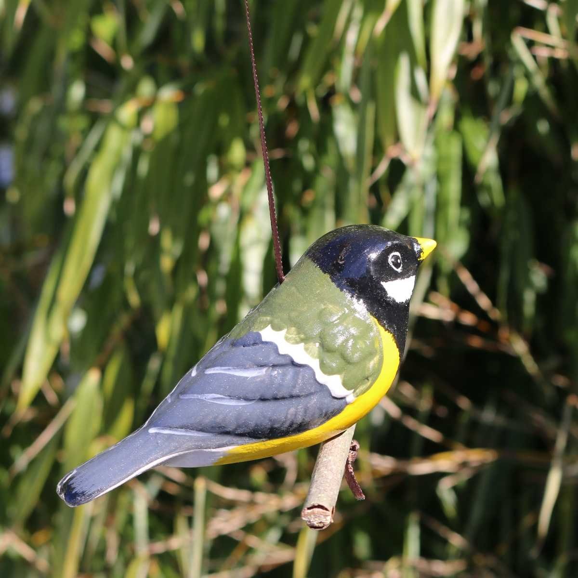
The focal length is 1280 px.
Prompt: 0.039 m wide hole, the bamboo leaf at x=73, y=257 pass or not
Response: Yes

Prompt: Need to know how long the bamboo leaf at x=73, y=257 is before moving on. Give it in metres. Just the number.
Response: 0.163

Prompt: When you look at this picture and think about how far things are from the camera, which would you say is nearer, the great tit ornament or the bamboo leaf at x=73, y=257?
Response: great tit ornament

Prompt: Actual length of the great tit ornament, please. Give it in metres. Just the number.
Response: 0.130

